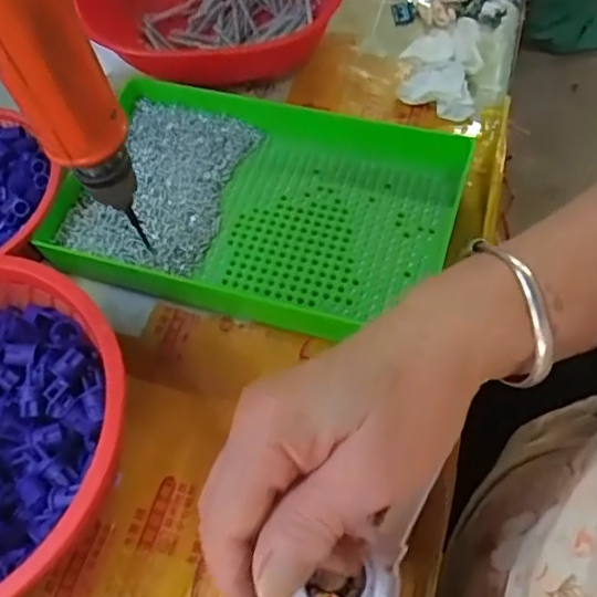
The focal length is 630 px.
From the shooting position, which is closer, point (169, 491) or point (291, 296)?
point (169, 491)

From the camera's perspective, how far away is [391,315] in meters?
0.247

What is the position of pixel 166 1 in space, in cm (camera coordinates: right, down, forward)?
(-10.6, -23.7, 50.7)

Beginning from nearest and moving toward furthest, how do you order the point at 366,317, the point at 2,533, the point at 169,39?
the point at 2,533
the point at 366,317
the point at 169,39

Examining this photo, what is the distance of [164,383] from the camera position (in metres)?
0.371

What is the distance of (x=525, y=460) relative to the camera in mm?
374

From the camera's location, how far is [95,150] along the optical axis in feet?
0.812

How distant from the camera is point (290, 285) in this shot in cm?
38.5

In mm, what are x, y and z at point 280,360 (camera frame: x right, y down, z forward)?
(-11, 36, 370)

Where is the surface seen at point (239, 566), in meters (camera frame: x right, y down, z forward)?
(-0.021, 0.094, 0.222)

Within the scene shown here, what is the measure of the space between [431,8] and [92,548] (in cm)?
45.8

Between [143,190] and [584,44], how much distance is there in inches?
55.23

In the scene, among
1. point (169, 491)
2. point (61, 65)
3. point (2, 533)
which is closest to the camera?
point (61, 65)

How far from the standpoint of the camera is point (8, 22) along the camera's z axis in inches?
7.84

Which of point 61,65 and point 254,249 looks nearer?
point 61,65

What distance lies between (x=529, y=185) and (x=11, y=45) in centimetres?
130.2

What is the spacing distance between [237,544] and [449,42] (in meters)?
0.391

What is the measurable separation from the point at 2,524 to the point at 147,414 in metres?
0.092

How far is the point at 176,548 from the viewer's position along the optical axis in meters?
0.325

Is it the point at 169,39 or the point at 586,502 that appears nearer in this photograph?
the point at 586,502

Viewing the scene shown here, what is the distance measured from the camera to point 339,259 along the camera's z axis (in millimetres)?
391

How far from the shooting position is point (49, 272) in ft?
1.061

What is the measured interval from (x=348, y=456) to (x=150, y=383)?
184mm
